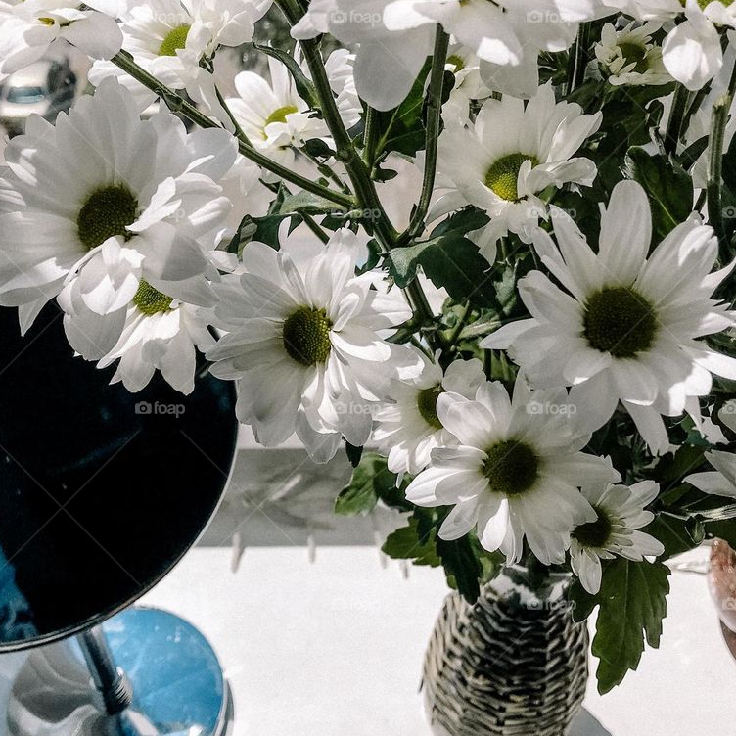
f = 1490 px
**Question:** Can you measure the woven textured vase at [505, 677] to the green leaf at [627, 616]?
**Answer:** The Euclidean distance from the woven textured vase at [505, 677] to the green leaf at [627, 616] measures 14.4 centimeters.

